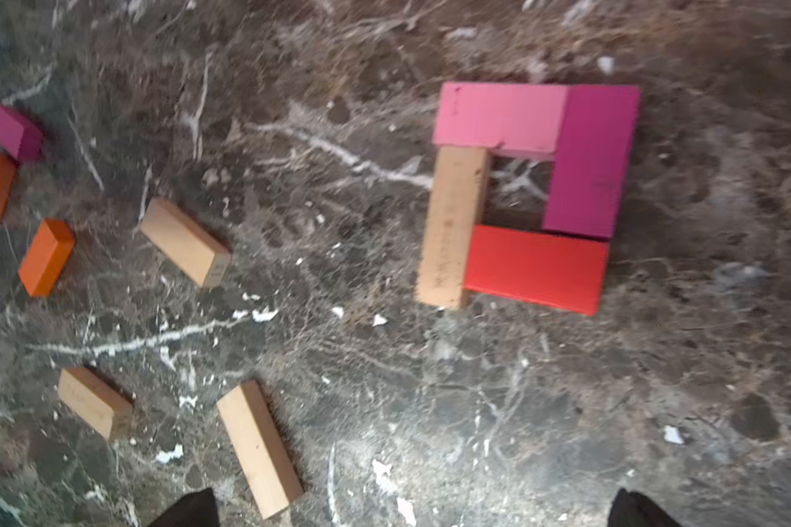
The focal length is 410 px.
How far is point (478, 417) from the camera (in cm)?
21.3
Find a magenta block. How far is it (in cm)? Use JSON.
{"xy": [595, 142], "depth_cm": 17.8}
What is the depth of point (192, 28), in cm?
30.0
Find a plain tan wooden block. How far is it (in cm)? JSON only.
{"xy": [91, 398], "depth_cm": 32.3}
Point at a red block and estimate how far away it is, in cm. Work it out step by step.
Pixel: (546, 269)
Edge pixels: (468, 254), (602, 279)
Size in the image = sqrt((602 - 468)^2 + (279 - 254)^2) = 136 px
True size ≈ 6.0 cm
Distance from the camera = focal length * true size / size in the image = 410 * 6.0 / 136 = 18.1 cm
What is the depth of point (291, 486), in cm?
25.2
